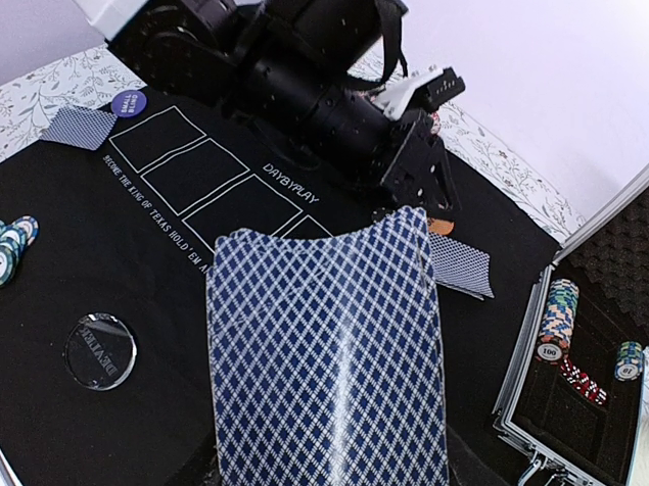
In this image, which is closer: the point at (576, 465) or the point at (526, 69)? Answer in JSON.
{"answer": "point at (576, 465)"}
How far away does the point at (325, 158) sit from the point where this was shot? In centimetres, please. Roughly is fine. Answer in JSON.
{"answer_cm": 24}
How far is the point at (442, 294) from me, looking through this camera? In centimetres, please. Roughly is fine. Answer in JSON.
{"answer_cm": 33}
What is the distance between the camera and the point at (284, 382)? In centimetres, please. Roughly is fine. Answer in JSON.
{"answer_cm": 7}
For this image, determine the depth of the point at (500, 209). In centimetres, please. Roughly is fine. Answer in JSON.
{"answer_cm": 42}
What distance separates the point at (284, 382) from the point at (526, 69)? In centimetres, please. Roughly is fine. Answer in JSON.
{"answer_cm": 59}
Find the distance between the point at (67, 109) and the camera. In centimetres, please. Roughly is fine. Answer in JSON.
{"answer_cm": 32}
